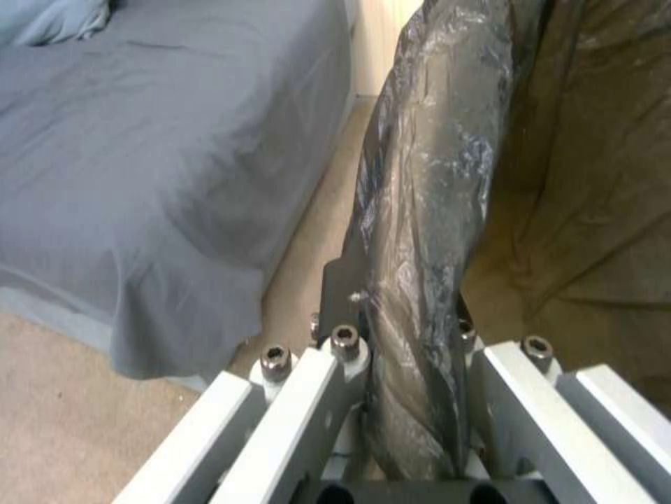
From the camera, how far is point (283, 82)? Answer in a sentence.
That's 56 cm.
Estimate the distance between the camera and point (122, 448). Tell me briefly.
Depth: 55 cm.
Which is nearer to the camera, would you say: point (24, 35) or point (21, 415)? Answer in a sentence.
Pretty sure it's point (21, 415).
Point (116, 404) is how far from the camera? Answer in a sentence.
I'd estimate 59 cm.
